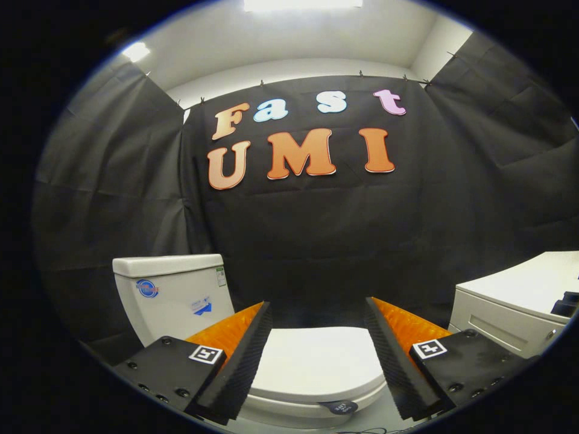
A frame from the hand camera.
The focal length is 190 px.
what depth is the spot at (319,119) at About 113.4 centimeters from the camera.
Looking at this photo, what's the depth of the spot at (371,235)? I'd estimate 102.9 centimeters.
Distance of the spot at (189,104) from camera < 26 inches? no
